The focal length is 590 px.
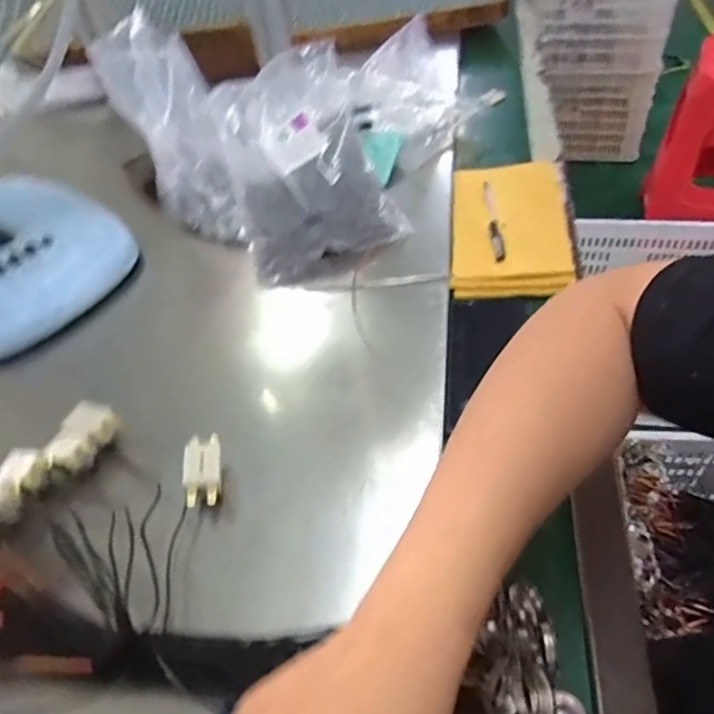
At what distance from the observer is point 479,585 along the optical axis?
26.6cm

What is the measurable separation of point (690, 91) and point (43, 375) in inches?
67.40

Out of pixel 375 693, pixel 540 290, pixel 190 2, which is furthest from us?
pixel 190 2

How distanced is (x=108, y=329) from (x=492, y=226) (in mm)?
473

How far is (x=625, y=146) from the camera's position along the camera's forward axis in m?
2.137

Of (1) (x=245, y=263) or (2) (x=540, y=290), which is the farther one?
(1) (x=245, y=263)

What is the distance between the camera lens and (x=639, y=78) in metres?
2.041

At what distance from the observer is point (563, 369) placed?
13.15 inches

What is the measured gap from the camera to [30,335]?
26.33 inches

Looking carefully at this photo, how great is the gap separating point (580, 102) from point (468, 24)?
1.253 metres

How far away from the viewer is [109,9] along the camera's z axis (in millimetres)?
919

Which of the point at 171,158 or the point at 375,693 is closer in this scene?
the point at 375,693

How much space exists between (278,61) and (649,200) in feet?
5.303

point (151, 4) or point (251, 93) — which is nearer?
point (251, 93)

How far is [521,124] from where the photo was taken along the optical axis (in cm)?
86.2

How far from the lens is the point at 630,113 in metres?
2.087

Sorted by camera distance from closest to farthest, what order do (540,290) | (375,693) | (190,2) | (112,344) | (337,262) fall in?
(375,693), (540,290), (337,262), (112,344), (190,2)

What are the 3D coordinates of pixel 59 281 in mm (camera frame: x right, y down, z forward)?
(-318, -79, 664)

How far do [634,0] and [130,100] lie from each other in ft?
6.102

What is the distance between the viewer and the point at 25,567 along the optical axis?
45.5cm

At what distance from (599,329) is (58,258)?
1.868 feet

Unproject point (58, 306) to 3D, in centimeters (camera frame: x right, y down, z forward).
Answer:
(-32.3, -5.3, 67.1)

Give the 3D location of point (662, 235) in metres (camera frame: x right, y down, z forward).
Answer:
(0.749, -0.294, 1.390)
